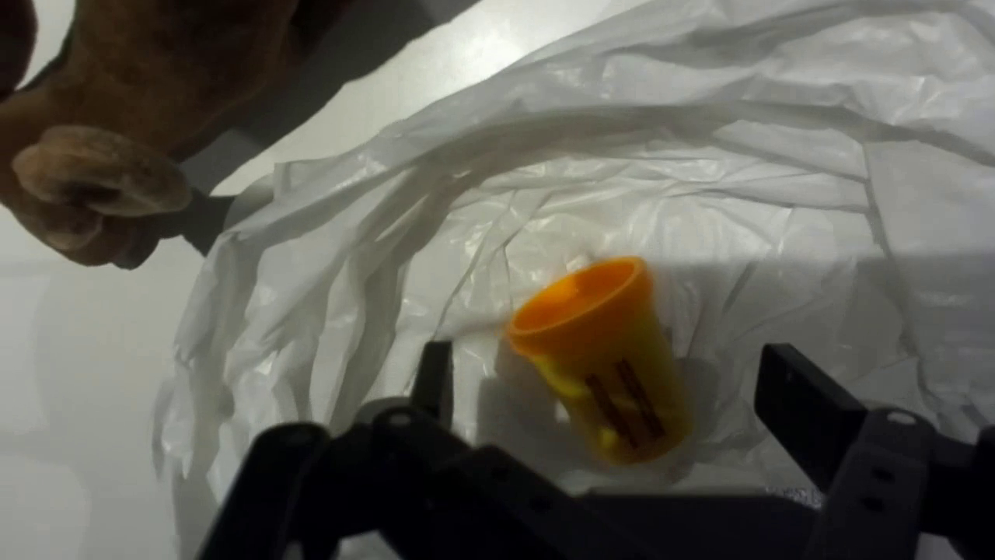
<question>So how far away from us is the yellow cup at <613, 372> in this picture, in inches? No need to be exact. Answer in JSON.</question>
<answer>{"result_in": 7}</answer>
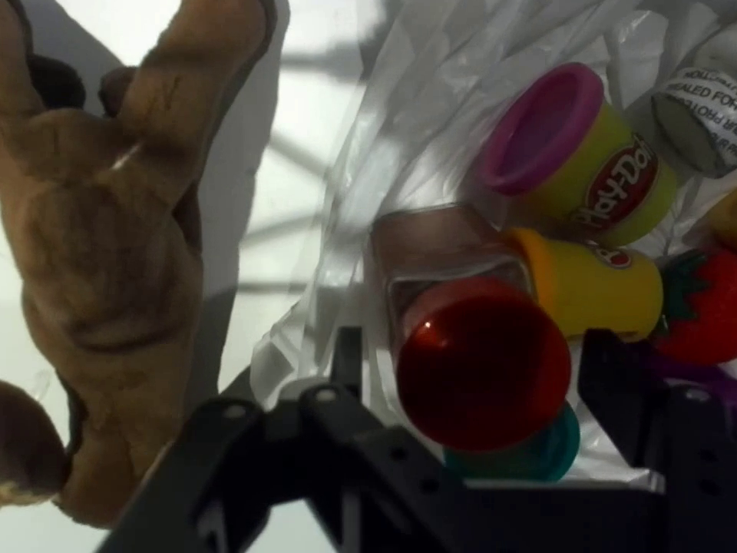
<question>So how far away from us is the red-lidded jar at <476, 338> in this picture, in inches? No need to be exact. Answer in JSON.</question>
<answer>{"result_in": 6}</answer>
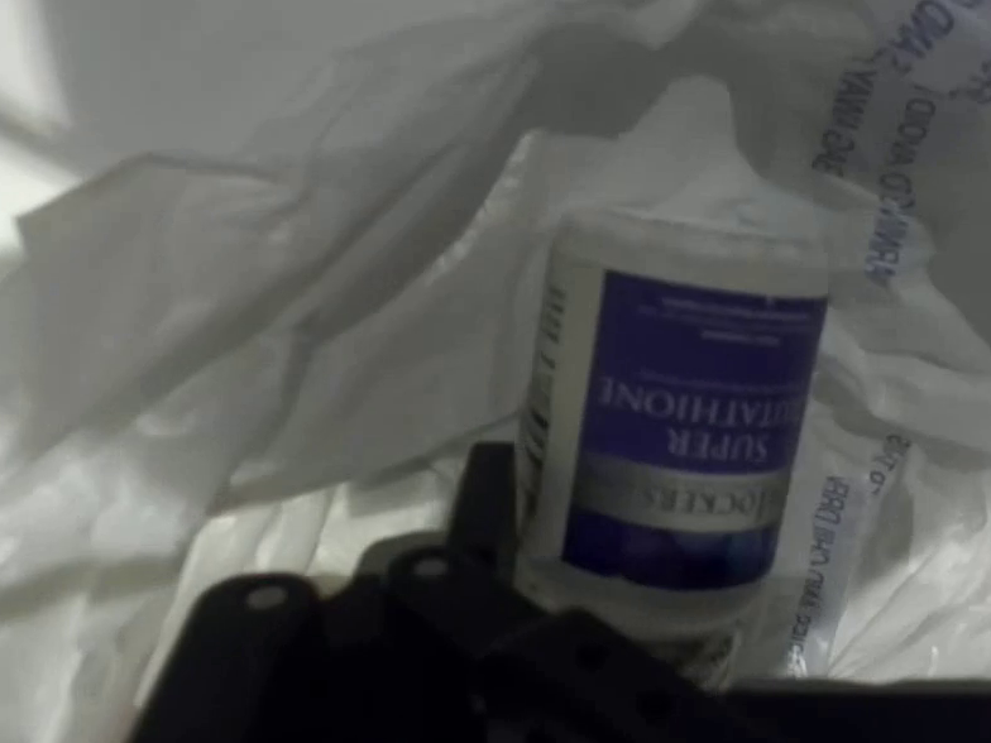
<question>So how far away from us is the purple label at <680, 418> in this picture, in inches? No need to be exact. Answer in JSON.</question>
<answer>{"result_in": 6}</answer>
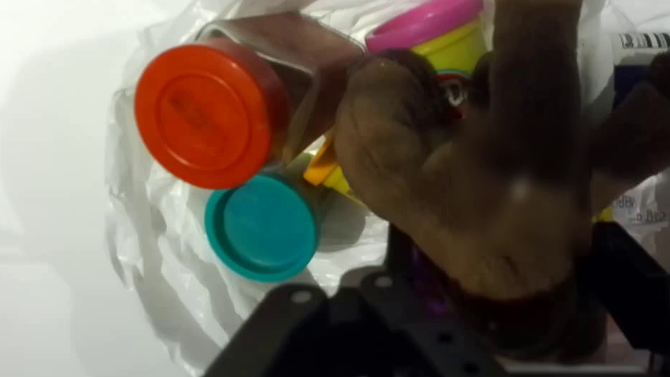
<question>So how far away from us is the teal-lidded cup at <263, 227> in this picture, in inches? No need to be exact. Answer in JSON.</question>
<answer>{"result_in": 9}</answer>
